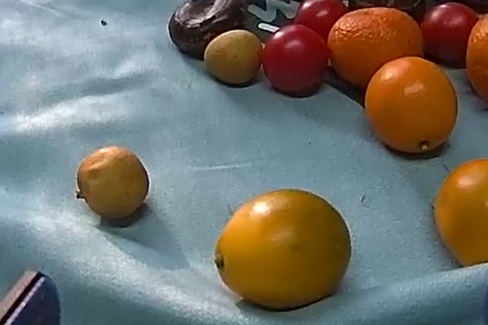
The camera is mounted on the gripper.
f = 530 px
If I push the yellowish-brown fruit near (110, 178) from its left side, will it move toward the centre or away from the centre of the photo?
Answer:
toward the centre
If the camera pans right, does the yellowish-brown fruit near (110, 178) leave the frame later or earlier than whatever is at the centre right now?
Answer:
earlier
